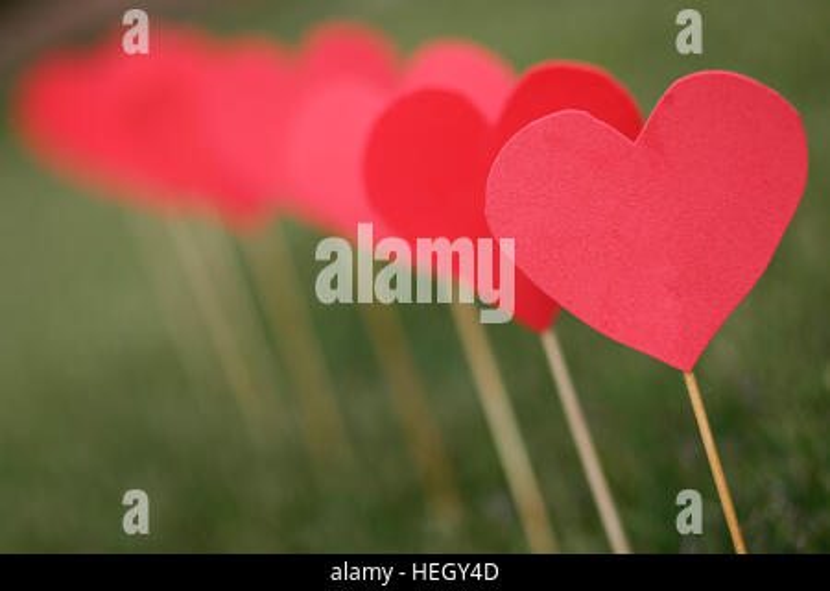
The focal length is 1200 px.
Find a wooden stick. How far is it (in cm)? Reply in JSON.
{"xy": [299, 346], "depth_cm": 61.9}
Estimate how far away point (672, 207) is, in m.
0.298
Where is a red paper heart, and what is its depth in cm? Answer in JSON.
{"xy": [653, 209], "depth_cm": 29.8}
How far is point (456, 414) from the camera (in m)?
0.509
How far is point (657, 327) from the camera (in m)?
0.304
